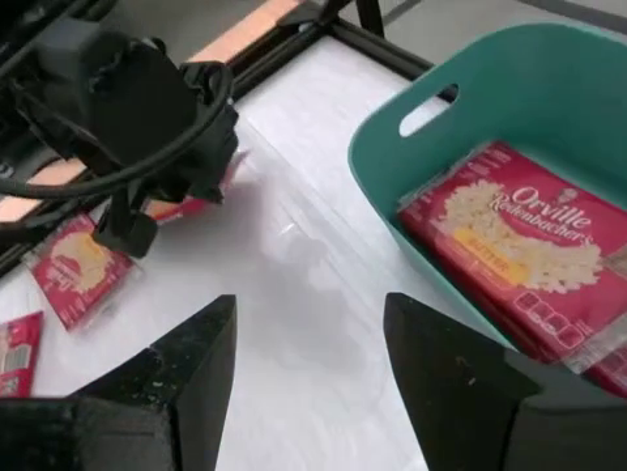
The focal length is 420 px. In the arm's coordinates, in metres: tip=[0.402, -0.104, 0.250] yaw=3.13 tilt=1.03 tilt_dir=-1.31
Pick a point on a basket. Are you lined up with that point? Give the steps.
Basket: at (438, 79)
Spot straight below the gripper: (428, 454)
Error right in the image: about 0.071 m
Error up in the image: about 0.241 m
Image right, in the arm's axes = (cos(yaw), sin(yaw)) = (cos(3.13), sin(3.13)) = (-1.000, 0.012)
Image up, in the arm's axes = (-sin(yaw), cos(yaw)) = (-0.012, -1.000)
Move = error right * image right + error up * image up = 0.071 * (-1.000, 0.012) + 0.241 * (-0.012, -1.000) = (-0.074, -0.240) m
Target = tip + move = (0.402, -0.104) + (-0.074, -0.240) = (0.328, -0.344) m
Distance to move = sqrt((-0.074)^2 + (-0.240)^2) = 0.251 m
Lined up (within 0.02 m)? 0.251 >= 0.02, so no
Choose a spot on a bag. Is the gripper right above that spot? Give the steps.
Bag: at (540, 242)
Spot straight below the gripper: (428, 454)
Error right in the image: about 0.107 m
Error up in the image: about 0.121 m
Image right, in the arm's axes = (cos(yaw), sin(yaw)) = (cos(3.13), sin(3.13)) = (-1.000, 0.012)
Image up, in the arm's axes = (-sin(yaw), cos(yaw)) = (-0.012, -1.000)
Move = error right * image right + error up * image up = 0.107 * (-1.000, 0.012) + 0.121 * (-0.012, -1.000) = (-0.108, -0.120) m
Target = tip + move = (0.402, -0.104) + (-0.108, -0.120) = (0.294, -0.224) m
Distance to move = sqrt((-0.108)^2 + (-0.120)^2) = 0.161 m
Lined up (within 0.02 m)? 0.161 >= 0.02, so no
